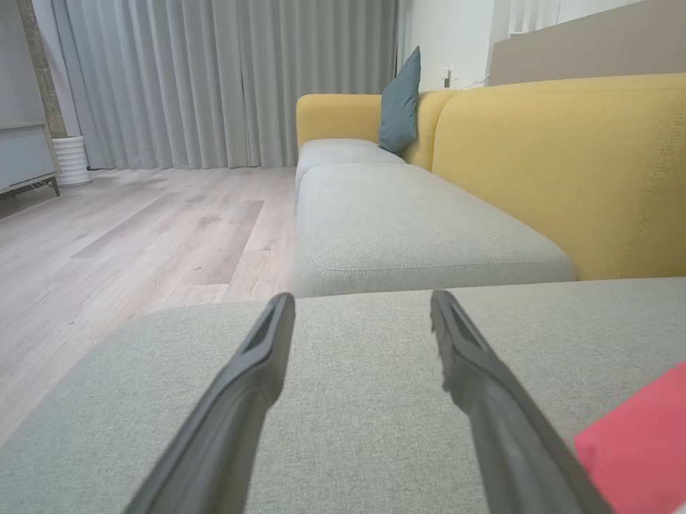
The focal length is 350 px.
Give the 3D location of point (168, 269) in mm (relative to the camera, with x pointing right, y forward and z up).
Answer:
(-690, 1406, -51)

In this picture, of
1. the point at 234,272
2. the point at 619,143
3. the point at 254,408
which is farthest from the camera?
the point at 234,272

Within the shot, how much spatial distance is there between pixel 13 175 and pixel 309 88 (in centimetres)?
242.8

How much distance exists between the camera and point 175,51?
10.623 feet

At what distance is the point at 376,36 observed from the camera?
11.031 ft

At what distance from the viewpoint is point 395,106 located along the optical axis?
1865 mm

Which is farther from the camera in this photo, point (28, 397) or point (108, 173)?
point (108, 173)

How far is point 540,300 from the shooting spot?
0.44m

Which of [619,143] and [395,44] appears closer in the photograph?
[619,143]

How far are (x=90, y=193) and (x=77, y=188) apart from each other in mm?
234

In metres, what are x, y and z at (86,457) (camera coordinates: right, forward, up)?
(-0.188, 0.250, -0.147)

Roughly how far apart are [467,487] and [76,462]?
27.7 cm

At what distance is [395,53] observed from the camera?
11.241 feet

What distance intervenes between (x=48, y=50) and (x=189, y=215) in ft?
7.78

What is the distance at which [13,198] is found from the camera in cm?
249.6

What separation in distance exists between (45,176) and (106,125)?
1.26 m

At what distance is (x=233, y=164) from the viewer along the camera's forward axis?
12.025ft

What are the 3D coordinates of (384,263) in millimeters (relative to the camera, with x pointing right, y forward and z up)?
(77, 637, -11)

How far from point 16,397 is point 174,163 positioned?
10.584ft

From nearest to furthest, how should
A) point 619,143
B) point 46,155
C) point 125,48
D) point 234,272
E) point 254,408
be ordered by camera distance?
point 254,408 < point 619,143 < point 234,272 < point 46,155 < point 125,48

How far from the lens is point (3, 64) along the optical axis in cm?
248.1

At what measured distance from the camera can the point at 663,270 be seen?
0.61m

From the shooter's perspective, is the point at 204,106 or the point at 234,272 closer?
the point at 234,272
